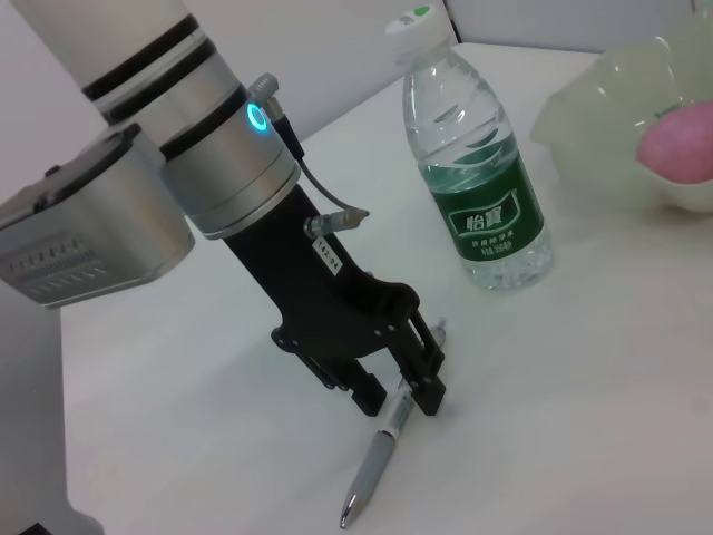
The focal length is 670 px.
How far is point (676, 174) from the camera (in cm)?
39.4
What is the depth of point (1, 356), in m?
0.80
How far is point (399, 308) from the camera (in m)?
0.32
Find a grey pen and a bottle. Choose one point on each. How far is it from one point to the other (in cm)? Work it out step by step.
Grey pen: at (378, 461), depth ≈ 36.1 cm
Bottle: at (474, 167), depth ≈ 38.7 cm
Difference in the image plane ≈ 17.0 cm
Depth difference = 38.7 - 36.1 = 2.6 cm
Total distance = √(difference in the image plane² + depth difference²) = √(17.0² + 2.6²) = 17.2 cm
